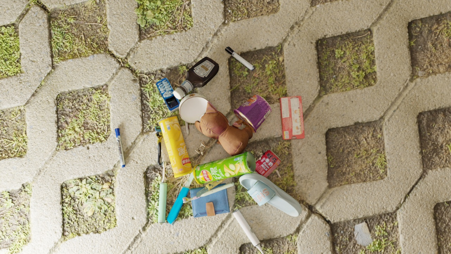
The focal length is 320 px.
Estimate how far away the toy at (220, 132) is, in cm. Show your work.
Opposite edges: (203, 115), (246, 146)
Physical size parallel to the image plane ≈ 18.6 cm
Size in the image = sqrt((246 - 203)^2 + (146 - 115)^2) = 53 px
Depth = focal length * physical size / size in the image = 320 * 18.6 / 53 = 112.3 cm
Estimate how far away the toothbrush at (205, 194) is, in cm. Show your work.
Opposite edges: (182, 200), (234, 183)
Physical size parallel to the image plane ≈ 19.0 cm
Size in the image = sqrt((234 - 182)^2 + (200 - 183)^2) = 55 px
Depth = focal length * physical size / size in the image = 320 * 19.0 / 55 = 110.5 cm
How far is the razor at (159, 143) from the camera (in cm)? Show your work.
Opposite edges: (158, 126), (161, 164)
Physical size parallel to the image plane ≈ 14.1 cm
Size in the image = sqrt((161 - 158)^2 + (164 - 126)^2) = 38 px
Depth = focal length * physical size / size in the image = 320 * 14.1 / 38 = 118.7 cm
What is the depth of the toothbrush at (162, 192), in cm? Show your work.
Opposite edges: (164, 161), (161, 223)
Physical size parallel to the image plane ≈ 22.5 cm
Size in the image = sqrt((164 - 161)^2 + (223 - 161)^2) = 62 px
Depth = focal length * physical size / size in the image = 320 * 22.5 / 62 = 116.1 cm
